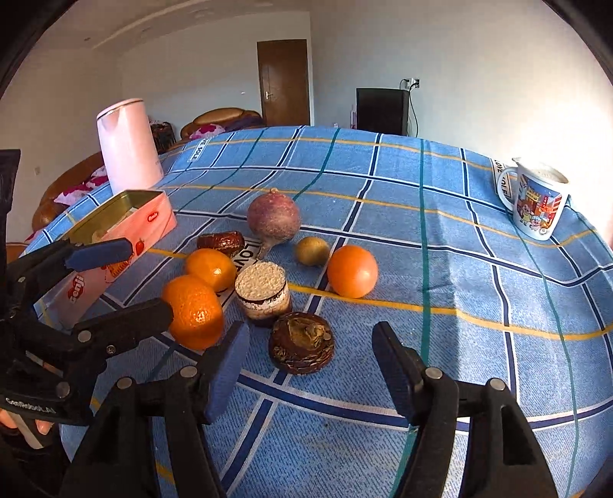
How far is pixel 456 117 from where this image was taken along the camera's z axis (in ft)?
3.17

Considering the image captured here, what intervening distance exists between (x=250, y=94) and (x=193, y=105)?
103.0 centimetres

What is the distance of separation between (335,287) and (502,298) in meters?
0.15

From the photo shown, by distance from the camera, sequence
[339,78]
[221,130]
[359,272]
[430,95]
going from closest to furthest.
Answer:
[359,272], [430,95], [339,78], [221,130]

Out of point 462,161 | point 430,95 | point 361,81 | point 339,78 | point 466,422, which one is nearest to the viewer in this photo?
point 466,422

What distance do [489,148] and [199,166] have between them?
1281 mm

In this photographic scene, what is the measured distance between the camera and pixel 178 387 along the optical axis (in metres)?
0.06

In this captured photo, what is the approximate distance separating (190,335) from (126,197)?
0.33m

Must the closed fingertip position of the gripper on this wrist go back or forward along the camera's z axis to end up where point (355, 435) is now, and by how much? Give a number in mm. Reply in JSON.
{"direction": "back", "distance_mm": 37}

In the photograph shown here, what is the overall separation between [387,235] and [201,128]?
3.71m

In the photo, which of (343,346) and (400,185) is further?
(400,185)

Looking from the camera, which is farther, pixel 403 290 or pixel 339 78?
pixel 339 78

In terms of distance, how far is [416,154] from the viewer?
0.33 metres

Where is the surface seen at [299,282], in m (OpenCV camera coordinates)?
(-0.008, 0.014, 0.179)

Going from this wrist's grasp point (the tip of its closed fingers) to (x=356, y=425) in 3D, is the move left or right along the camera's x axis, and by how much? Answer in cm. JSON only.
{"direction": "right", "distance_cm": 2.3}

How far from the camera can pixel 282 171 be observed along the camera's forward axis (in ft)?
1.19

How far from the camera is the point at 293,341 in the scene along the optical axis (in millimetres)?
118

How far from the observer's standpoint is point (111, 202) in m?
0.27

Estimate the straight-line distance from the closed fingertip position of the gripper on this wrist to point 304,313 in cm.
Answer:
0.9

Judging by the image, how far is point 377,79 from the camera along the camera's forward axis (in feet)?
5.17

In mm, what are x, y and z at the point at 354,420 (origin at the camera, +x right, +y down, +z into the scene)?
(23, 80, 99)

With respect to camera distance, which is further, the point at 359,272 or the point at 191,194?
the point at 191,194

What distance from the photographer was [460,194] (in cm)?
29.3

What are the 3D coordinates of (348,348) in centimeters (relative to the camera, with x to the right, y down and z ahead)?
(2.4, 5.1, 13.4)

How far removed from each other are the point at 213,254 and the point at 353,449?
0.510 ft

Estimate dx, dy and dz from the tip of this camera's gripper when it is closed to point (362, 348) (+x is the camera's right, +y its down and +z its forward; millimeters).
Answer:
(31, 14, 4)

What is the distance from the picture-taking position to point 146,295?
168mm
